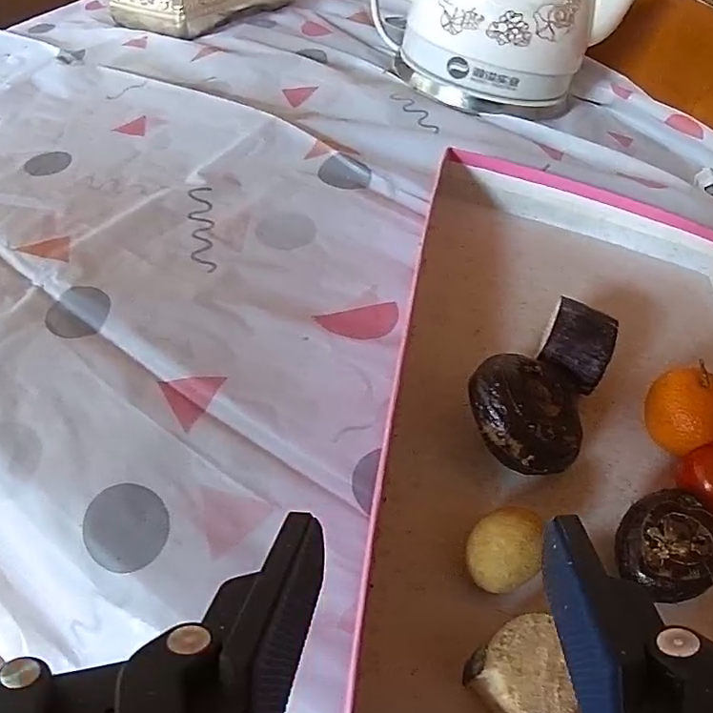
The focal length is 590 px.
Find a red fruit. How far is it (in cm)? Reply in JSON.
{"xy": [707, 473], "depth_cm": 20.1}
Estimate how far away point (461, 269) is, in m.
0.276
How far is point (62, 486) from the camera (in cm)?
16.6
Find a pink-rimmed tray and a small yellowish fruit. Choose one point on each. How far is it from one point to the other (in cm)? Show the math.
Pink-rimmed tray: at (511, 235), depth ≈ 30.5 cm
Small yellowish fruit: at (506, 541), depth ≈ 16.8 cm
Gap across the image ≈ 12.5 cm
Depth gap = 30.5 - 16.8 = 13.7 cm
Distance = √(gap across the image² + depth gap²) = √(12.5² + 13.7²) = 18.5 cm
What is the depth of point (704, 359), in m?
0.279
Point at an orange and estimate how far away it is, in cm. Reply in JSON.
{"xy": [691, 413], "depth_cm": 21.2}
